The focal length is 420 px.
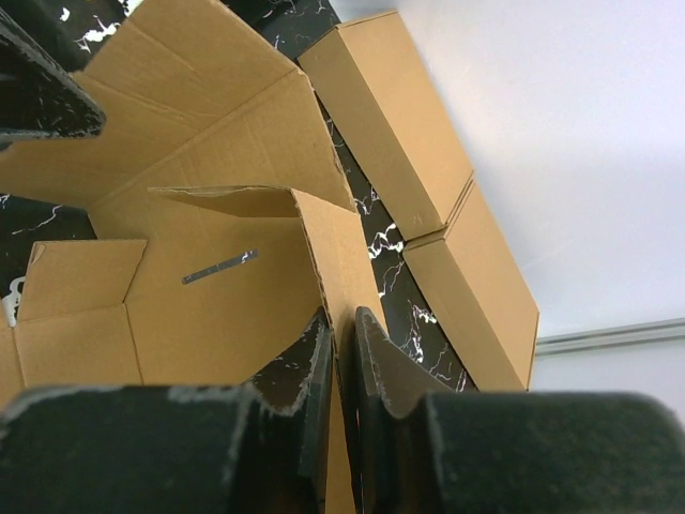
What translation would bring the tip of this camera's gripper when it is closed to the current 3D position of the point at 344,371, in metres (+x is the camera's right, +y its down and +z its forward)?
(0.001, 0.011, -0.034)

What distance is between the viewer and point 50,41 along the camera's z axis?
27.6 cm

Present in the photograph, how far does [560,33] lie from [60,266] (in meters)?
0.586

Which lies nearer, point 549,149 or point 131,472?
point 131,472

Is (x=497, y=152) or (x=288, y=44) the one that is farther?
(x=497, y=152)

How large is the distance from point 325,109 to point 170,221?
1.041 feet

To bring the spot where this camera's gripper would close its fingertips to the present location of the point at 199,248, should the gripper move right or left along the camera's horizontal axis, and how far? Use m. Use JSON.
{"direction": "left", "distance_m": 0.076}

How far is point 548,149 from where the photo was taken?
0.605m

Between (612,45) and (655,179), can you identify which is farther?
(655,179)

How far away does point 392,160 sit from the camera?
1.633 ft

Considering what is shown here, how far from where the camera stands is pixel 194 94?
17.8 cm

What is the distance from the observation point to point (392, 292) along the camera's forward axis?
1.648 ft

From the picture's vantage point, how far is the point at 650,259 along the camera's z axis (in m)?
0.643

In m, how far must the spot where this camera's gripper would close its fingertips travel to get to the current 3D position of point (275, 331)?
0.060

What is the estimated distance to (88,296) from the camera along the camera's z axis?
23.3cm

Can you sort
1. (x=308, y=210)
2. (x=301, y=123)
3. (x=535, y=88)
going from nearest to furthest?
(x=308, y=210), (x=301, y=123), (x=535, y=88)

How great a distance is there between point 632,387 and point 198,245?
0.718 m

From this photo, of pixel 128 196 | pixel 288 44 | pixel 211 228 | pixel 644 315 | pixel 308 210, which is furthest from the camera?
pixel 644 315

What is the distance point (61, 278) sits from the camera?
0.708 ft

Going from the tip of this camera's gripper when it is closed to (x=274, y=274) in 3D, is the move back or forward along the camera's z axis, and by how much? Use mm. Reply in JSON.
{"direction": "forward", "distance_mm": 51}

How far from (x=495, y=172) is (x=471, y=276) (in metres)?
0.219

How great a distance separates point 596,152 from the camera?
0.582 metres

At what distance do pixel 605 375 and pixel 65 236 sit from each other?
30.80 inches

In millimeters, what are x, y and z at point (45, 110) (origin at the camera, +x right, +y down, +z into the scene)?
(-95, -48, 131)

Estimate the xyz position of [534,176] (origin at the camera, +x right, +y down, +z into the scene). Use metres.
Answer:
(0.288, -0.131, 0.638)

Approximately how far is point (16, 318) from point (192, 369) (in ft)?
0.306

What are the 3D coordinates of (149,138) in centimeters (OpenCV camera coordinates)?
(-9.5, -5.9, 20.0)
